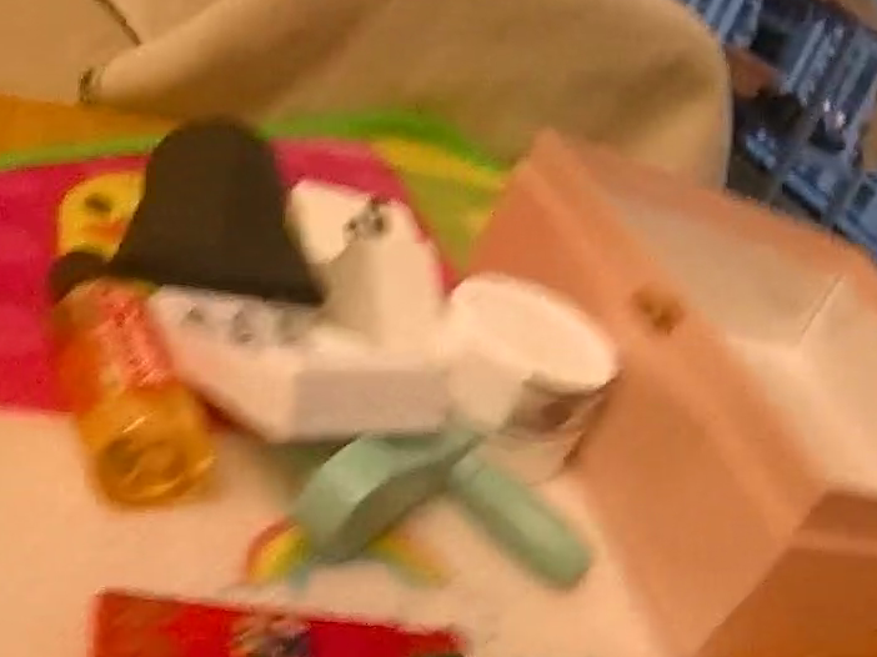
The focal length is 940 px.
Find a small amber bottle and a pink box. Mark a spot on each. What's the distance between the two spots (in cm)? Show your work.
Small amber bottle: pixel (141, 421), depth ≈ 20.0 cm
Pink box: pixel (800, 466), depth ≈ 21.2 cm
Gap in the image plane ≈ 15.6 cm
Depth gap = 21.2 - 20.0 = 1.2 cm
Total distance = sqrt(gap in the image plane^2 + depth gap^2) = sqrt(15.6^2 + 1.2^2) = 15.6 cm
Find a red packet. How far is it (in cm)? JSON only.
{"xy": [169, 647], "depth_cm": 17.7}
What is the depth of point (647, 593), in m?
0.254
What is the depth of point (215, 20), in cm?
38.8
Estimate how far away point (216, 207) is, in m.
0.263
